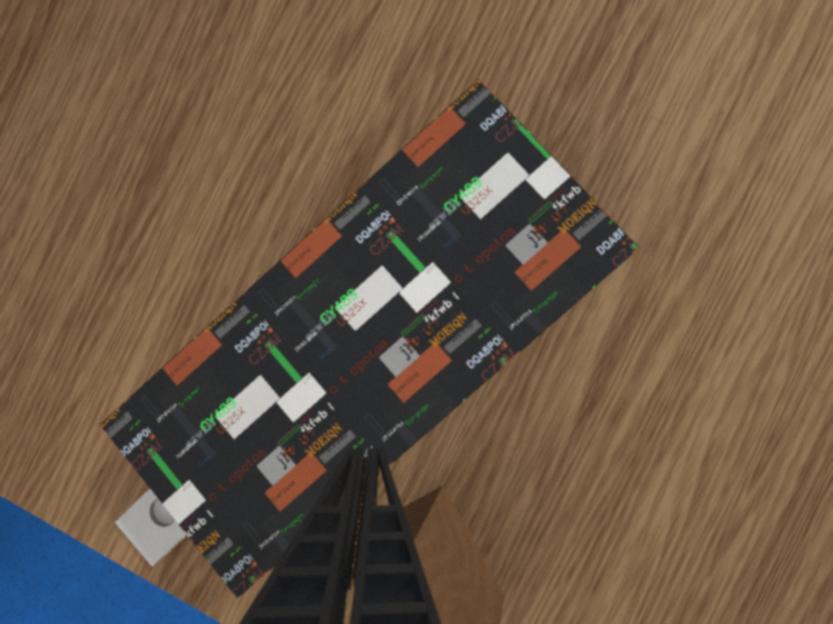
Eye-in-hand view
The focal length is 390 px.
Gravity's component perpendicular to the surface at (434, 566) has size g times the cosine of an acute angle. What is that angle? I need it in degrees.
71 degrees
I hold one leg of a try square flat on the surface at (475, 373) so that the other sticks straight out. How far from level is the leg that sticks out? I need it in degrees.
90 degrees
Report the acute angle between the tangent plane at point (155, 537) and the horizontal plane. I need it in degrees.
0 degrees
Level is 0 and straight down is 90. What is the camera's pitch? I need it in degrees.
86 degrees
